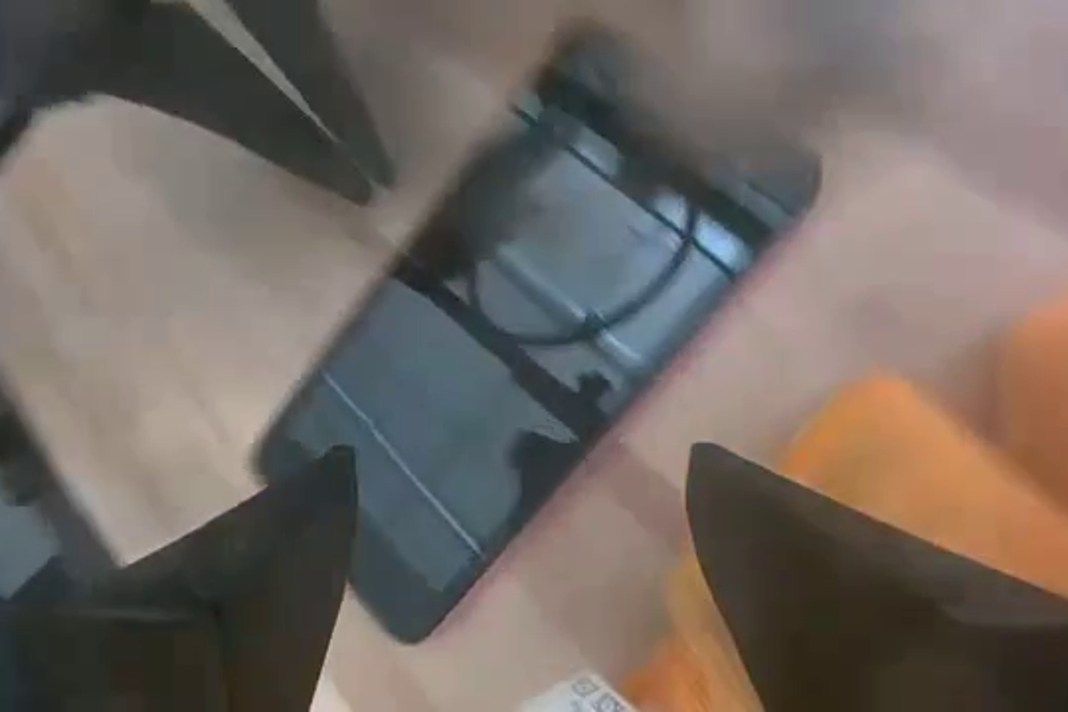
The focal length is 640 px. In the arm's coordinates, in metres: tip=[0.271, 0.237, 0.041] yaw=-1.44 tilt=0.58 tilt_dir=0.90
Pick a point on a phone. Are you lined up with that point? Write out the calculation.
Phone: at (519, 356)
Going straight down, the gripper lands at: (591, 445)
Offset right in the image ≈ -0.018 m
Offset up in the image ≈ 0.022 m
Image right, in the arm's axes = (cos(yaw), sin(yaw)) = (cos(-1.44), sin(-1.44)) = (0.130, -0.991)
Image up, in the arm's axes = (-sin(yaw), cos(yaw)) = (0.991, 0.130)
Move = offset right × image right + offset up × image up = -0.018 × (0.130, -0.991) + 0.022 × (0.991, 0.130) = (0.019, 0.021) m
New position = tip + move = (0.271, 0.237) + (0.019, 0.021) = (0.290, 0.258) m
Distance to move = √(0.019² + 0.021²) = 0.028 m
Lined up (within 0.02 m)? 0.028 ≥ 0.02, so no
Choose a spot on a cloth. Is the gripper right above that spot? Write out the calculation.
Cloth: at (894, 475)
Going straight down, the gripper lands at: (591, 445)
Offset right in the image ≈ 0.062 m
Offset up in the image ≈ -0.004 m
Image right, in the arm's axes = (cos(yaw), sin(yaw)) = (cos(-1.44), sin(-1.44)) = (0.130, -0.991)
Image up, in the arm's axes = (-sin(yaw), cos(yaw)) = (0.991, 0.130)
Move = offset right × image right + offset up × image up = 0.062 × (0.130, -0.991) + (-0.004) × (0.991, 0.130) = (0.004, -0.062) m
New position = tip + move = (0.271, 0.237) + (0.004, -0.062) = (0.275, 0.175) m
Distance to move = √(0.004² + (-0.062)²) = 0.062 m
Lined up (within 0.02 m)? 0.062 ≥ 0.02, so no
